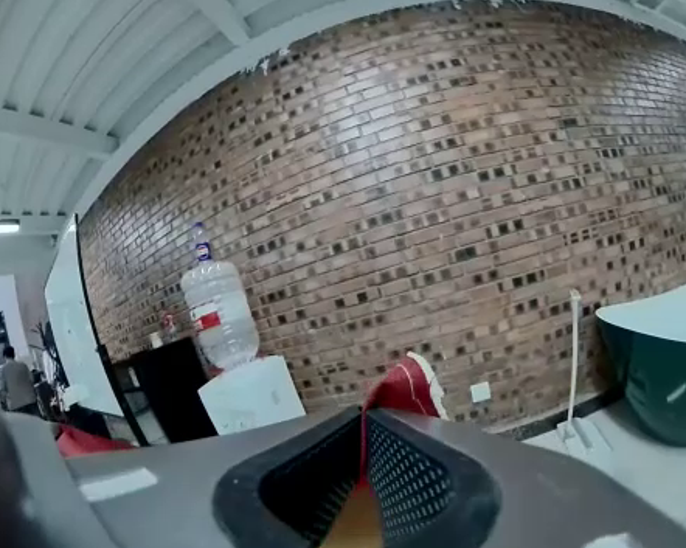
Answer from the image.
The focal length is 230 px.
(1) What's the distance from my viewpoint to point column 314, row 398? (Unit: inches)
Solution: 44.7 in.
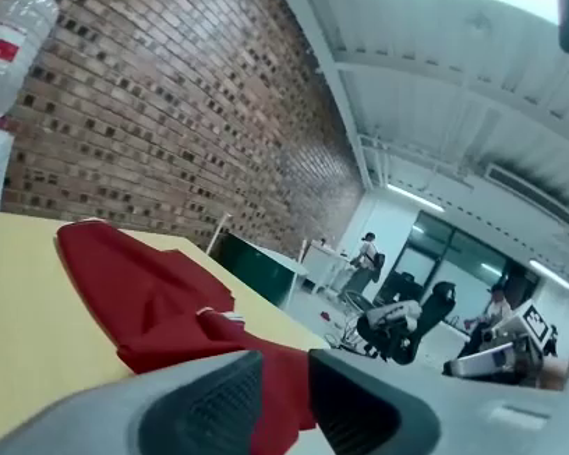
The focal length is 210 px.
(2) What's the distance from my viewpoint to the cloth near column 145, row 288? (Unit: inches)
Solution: 11.4 in.
